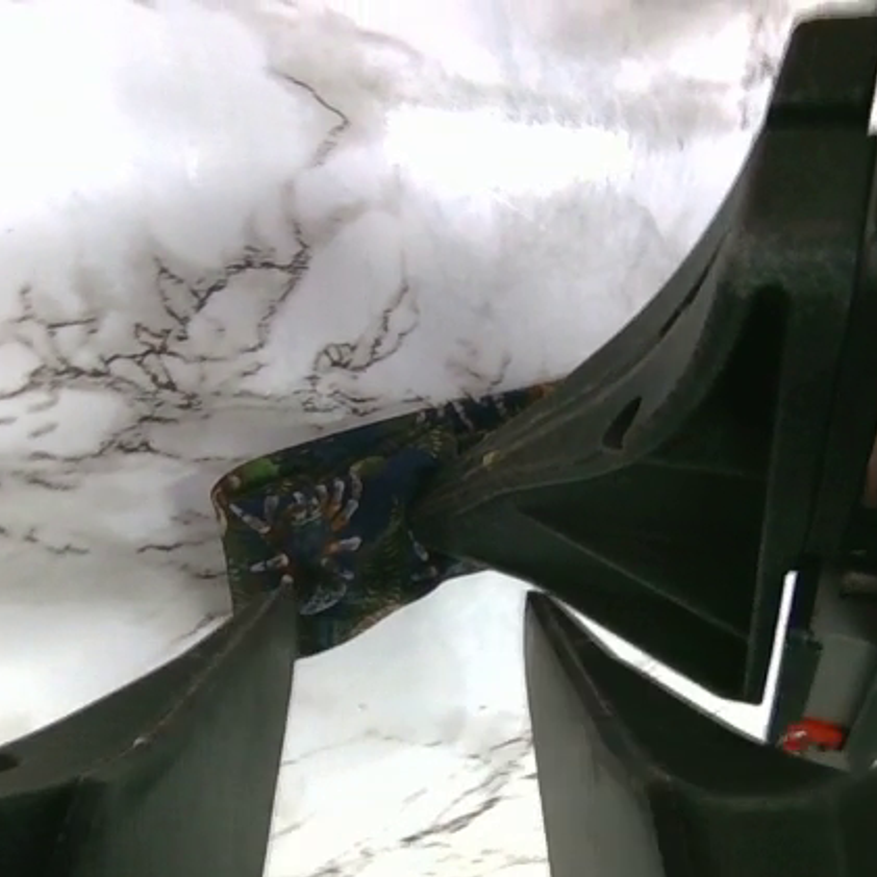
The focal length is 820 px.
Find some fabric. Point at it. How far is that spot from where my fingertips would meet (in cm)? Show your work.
Where the fingertips would meet: at (403, 613), depth ≈ 14.9 cm
Fabric: at (311, 511), depth ≈ 17.1 cm
Forward = object depth - fingertip depth = 17.1 - 14.9 = 2.2 cm
Right of the fingertips ≈ -2.0 cm
Down from the fingertips ≈ -1.8 cm
Straight-line distance = √(forward² + right² + down²) = √(2.2² + (-2.0)² + (-1.8)²) = 3.5 cm
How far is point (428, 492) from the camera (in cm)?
18.0
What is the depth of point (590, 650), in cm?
11.1
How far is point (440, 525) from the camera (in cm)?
17.5
